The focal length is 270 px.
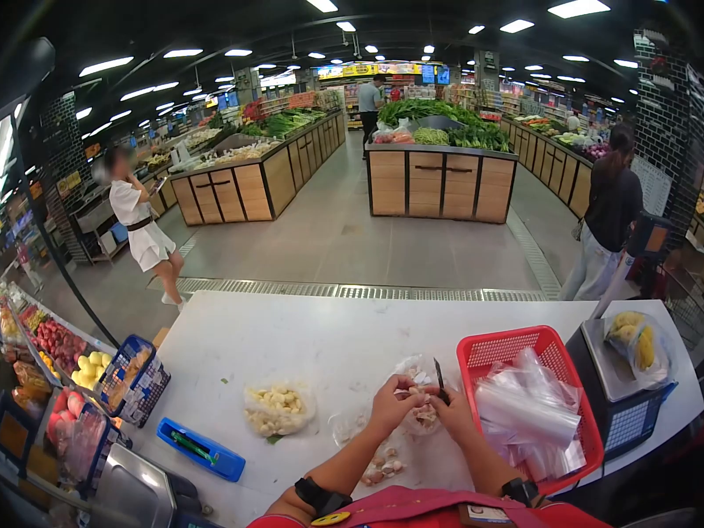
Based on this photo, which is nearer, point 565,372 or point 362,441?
point 362,441

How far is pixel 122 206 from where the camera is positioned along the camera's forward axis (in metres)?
1.250

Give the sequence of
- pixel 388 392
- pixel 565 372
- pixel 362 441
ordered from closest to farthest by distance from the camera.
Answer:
pixel 362 441 → pixel 388 392 → pixel 565 372

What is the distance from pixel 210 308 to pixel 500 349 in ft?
3.107

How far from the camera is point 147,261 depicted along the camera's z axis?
148.9 cm

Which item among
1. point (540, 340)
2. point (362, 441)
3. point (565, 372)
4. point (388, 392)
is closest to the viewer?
point (362, 441)

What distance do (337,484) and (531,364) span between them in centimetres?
54.2

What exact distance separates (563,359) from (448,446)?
35.3 cm

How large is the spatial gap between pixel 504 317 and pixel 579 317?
0.327 meters

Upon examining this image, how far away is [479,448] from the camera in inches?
12.55

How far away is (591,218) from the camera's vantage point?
111.5 centimetres

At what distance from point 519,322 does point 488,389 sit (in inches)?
13.40

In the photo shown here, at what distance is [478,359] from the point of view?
58.9cm

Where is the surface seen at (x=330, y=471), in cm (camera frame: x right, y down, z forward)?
(-3.4, 30.3, 31.3)

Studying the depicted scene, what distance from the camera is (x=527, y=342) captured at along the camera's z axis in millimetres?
601

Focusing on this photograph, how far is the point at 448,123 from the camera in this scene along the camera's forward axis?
8.737ft

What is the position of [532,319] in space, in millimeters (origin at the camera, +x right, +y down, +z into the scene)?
(600, 177, 740)

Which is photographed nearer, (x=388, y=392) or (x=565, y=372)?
(x=388, y=392)

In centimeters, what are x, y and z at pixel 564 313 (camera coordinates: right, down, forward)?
(75.6, 16.5, 73.1)

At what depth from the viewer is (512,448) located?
415 mm

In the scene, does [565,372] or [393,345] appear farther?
[393,345]

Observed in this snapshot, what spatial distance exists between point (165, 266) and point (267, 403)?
170.6cm

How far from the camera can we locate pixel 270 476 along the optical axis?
1.470 ft
